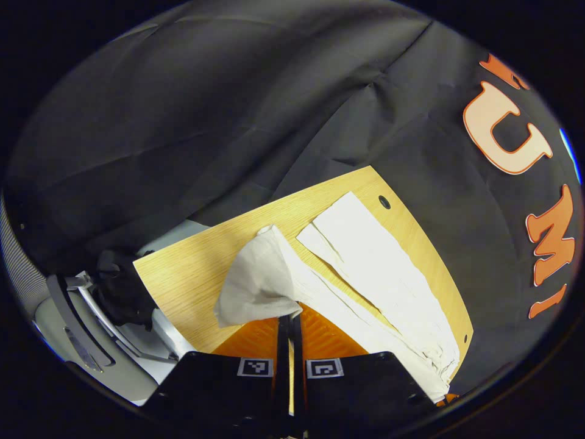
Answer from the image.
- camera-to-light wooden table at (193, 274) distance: 21.1 cm.
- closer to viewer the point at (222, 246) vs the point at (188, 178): The point at (222, 246).
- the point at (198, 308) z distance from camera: 19.1 cm.
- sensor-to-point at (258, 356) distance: 6.8 cm.
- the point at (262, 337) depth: 8.7 cm.
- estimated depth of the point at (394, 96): 44.4 cm.
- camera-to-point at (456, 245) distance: 54.2 cm.
